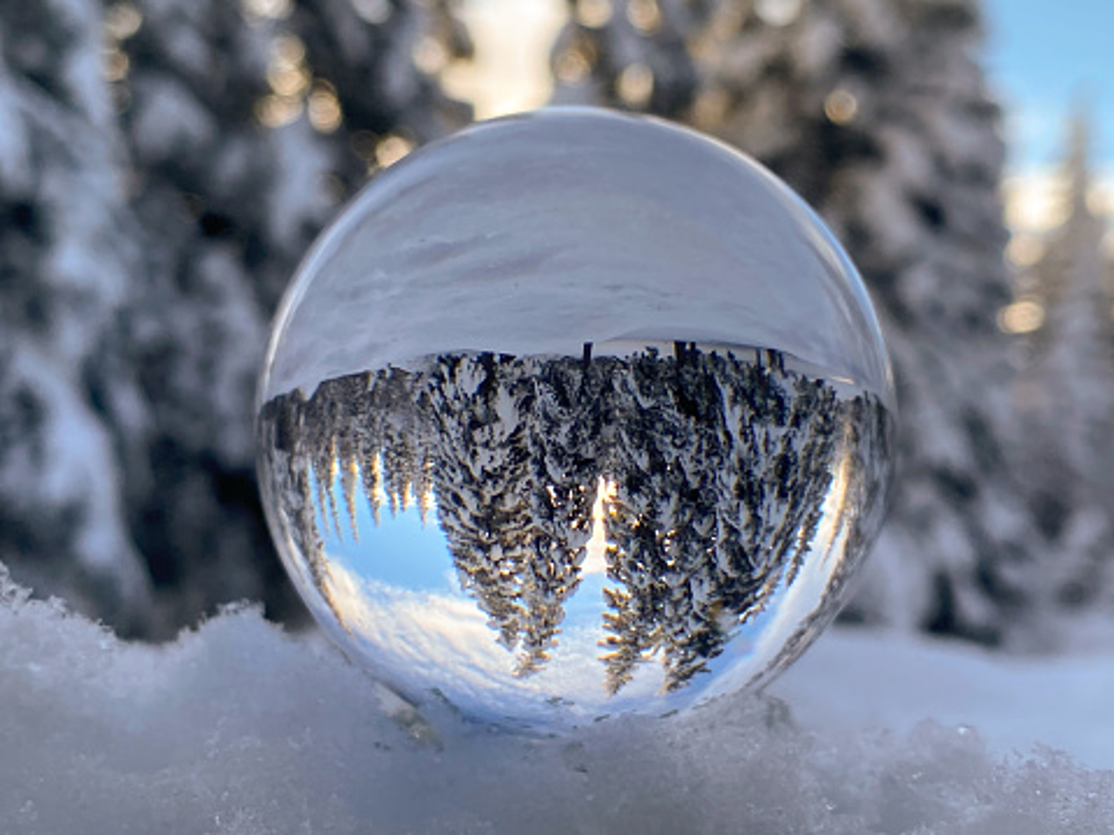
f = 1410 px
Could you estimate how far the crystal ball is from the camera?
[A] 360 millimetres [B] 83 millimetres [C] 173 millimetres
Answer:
C
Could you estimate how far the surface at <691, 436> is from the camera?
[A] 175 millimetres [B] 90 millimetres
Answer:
A
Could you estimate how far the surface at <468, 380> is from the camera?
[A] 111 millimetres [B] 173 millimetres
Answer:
B
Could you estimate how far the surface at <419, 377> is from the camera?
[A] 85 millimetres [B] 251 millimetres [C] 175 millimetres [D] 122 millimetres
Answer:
C
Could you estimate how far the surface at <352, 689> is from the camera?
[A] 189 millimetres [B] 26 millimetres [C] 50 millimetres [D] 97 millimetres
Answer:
A
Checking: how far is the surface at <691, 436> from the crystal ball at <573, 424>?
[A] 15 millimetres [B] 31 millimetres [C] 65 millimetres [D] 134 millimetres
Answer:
A
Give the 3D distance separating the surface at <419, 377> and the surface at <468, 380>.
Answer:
6 millimetres.
